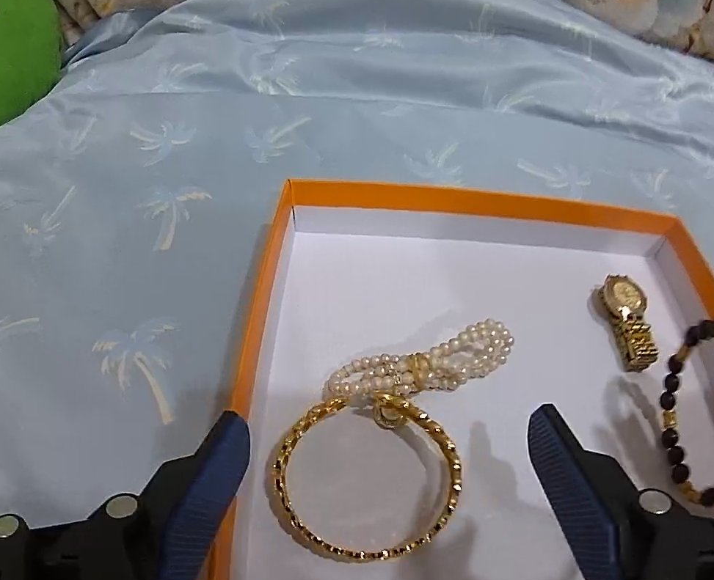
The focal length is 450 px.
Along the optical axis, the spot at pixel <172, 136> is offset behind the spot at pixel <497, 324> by 110 mm.
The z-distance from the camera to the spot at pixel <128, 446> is 145 mm.
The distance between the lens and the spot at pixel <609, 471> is 78 mm.
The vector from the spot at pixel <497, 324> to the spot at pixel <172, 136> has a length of 239 mm.
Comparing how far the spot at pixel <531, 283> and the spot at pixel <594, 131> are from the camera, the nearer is the spot at pixel <531, 283>.
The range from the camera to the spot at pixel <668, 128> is 291 mm.
